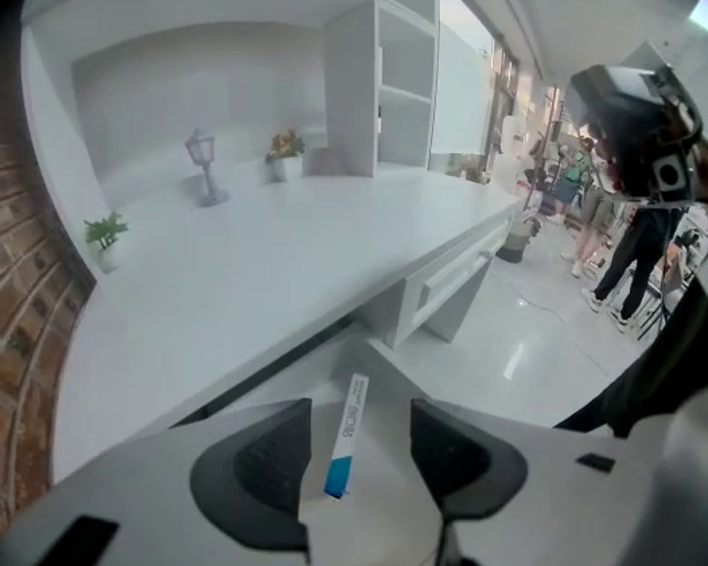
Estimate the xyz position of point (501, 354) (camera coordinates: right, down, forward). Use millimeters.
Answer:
(747, 348, 847)

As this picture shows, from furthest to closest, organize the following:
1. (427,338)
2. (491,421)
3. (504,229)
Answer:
(427,338)
(504,229)
(491,421)

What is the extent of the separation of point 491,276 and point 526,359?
68.8 cm

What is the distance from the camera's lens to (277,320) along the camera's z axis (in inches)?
5.93

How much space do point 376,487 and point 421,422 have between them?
23.9 cm

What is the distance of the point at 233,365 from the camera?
0.394ft

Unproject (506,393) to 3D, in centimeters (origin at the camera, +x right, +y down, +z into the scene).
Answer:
(68.8, 48.2, 69.5)

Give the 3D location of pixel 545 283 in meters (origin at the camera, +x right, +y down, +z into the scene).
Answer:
(1.507, -0.036, 1.239)

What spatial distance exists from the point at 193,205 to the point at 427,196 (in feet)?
1.907

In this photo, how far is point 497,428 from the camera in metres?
0.049

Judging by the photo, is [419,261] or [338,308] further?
[419,261]

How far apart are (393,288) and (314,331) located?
0.120 metres

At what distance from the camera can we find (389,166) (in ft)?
2.316

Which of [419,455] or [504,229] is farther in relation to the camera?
[504,229]

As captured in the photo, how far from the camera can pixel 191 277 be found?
0.671 feet

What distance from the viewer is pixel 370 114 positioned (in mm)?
469

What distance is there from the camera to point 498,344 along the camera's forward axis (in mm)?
892

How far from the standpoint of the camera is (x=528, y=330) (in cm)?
93.7

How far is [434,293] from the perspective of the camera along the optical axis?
31.8cm

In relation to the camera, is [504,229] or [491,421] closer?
[491,421]

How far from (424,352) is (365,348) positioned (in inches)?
29.07

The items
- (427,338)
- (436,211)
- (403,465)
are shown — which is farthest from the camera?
(427,338)

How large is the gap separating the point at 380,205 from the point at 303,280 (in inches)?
9.23
